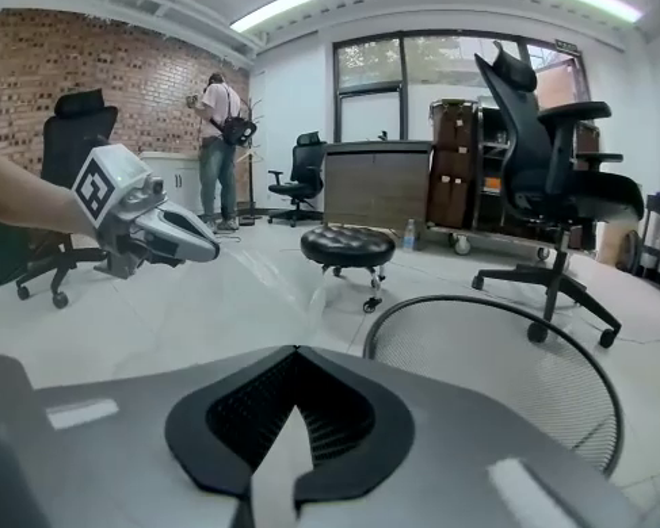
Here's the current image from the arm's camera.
Would you say the surface at x=176, y=85 sits under 70 cm away from the camera? (yes/no)
No.
Which is the closer of the two, the person at pixel x=221, y=141 or the surface at x=464, y=157?
surface at x=464, y=157
The surface at x=407, y=256 is less than 50 cm from camera, true? (yes/no)
No.
What's the 3D distance the surface at x=407, y=256 to the person at pixel x=221, y=141, in cm? Leave out the unit.
188
From where the camera is, is the surface at x=365, y=249 the more distant one compared to the surface at x=395, y=225? (yes/no)
No.
Is the surface at x=476, y=284 further away from the camera than the surface at x=339, y=129? (yes/no)
No.
